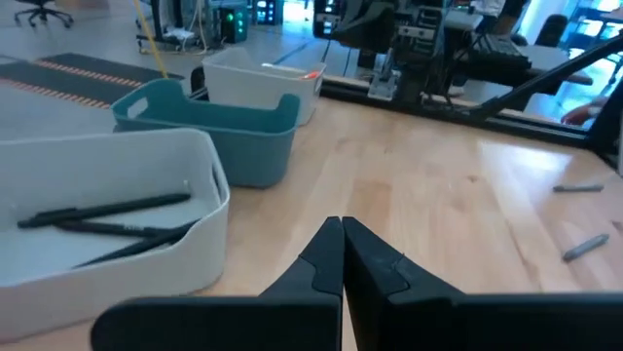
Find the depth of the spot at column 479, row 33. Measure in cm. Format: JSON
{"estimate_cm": 97.9}
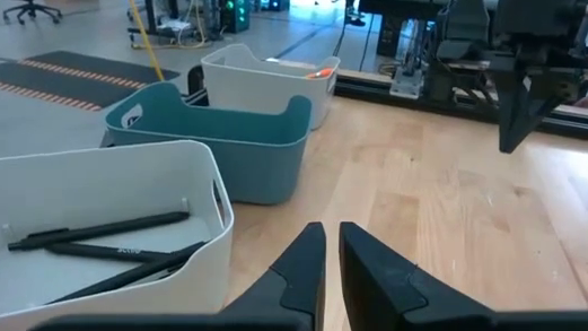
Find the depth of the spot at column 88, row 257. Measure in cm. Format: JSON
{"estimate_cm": 29.3}
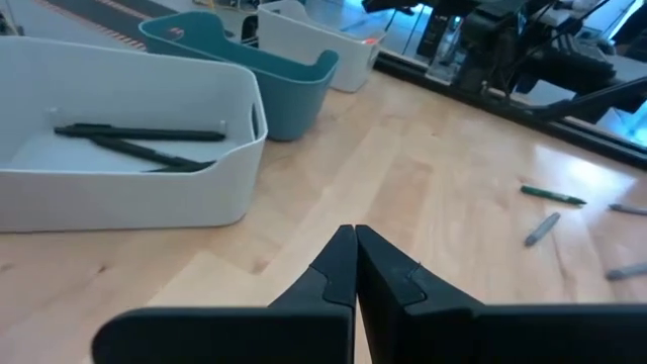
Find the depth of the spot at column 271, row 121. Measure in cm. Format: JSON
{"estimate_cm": 34.8}
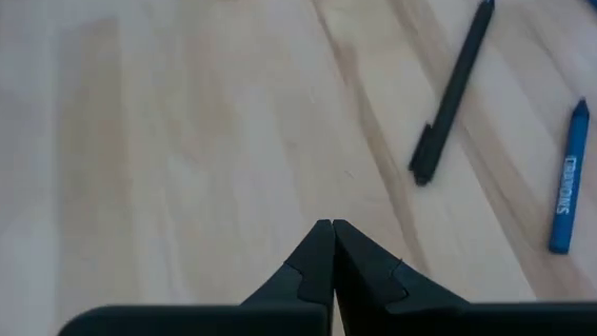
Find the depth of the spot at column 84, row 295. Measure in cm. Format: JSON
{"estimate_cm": 17.7}
